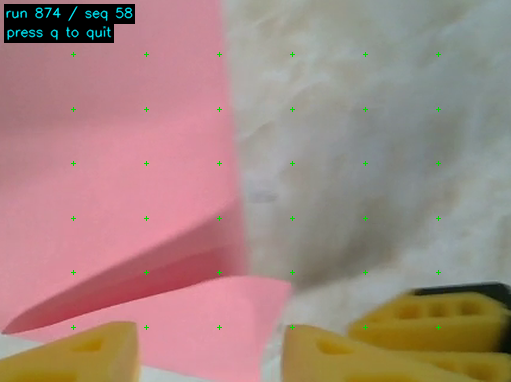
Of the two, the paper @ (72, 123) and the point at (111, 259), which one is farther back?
the point at (111, 259)

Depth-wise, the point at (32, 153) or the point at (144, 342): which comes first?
the point at (32, 153)

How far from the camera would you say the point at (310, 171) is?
21.1 cm

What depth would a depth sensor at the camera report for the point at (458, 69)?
27.8 cm

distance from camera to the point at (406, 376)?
7.4 cm

